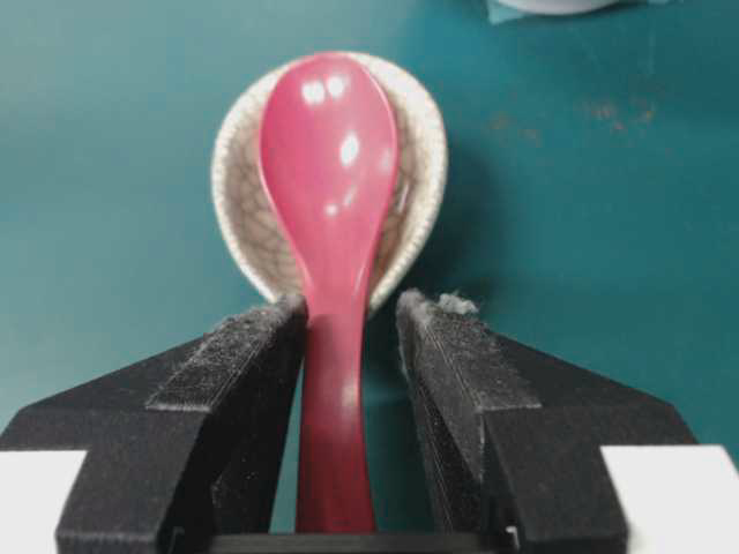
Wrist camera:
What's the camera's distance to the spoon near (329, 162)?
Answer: 19.9 centimeters
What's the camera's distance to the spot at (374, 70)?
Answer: 20.9 centimeters
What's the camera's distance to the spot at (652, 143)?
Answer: 22.1 centimeters
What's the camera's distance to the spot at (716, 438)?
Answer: 17.3 centimeters
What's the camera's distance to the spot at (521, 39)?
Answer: 25.1 centimeters
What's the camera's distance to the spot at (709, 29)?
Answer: 24.4 centimeters
